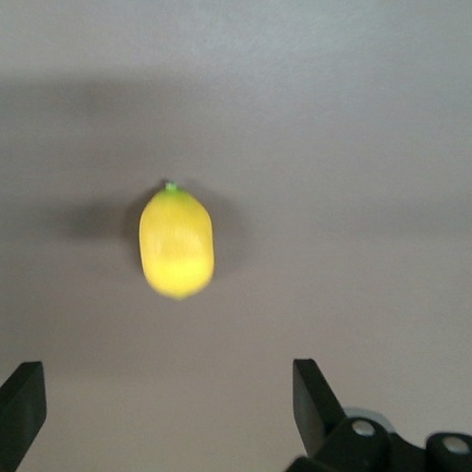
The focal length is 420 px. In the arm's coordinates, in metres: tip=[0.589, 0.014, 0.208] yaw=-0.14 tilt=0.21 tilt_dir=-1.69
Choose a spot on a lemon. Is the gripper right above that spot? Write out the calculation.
Lemon: at (177, 247)
Spot straight below the gripper: (180, 221)
Error right in the picture ≈ -0.003 m
Error up in the picture ≈ -0.018 m
Picture right, in the arm's axes = (cos(yaw), sin(yaw)) = (cos(-0.14), sin(-0.14)) = (0.990, -0.140)
Picture up, in the arm's axes = (-sin(yaw), cos(yaw)) = (0.140, 0.990)
Move = error right × picture right + error up × picture up = -0.003 × (0.990, -0.140) + (-0.018) × (0.140, 0.990) = (-0.005, -0.017) m
Goal = tip + move = (0.589, 0.014) + (-0.005, -0.017) = (0.584, -0.003) m
Length of the move = √((-0.005)² + (-0.017)²) = 0.018 m
Lined up (within 0.02 m)? 0.018 < 0.02, so yes
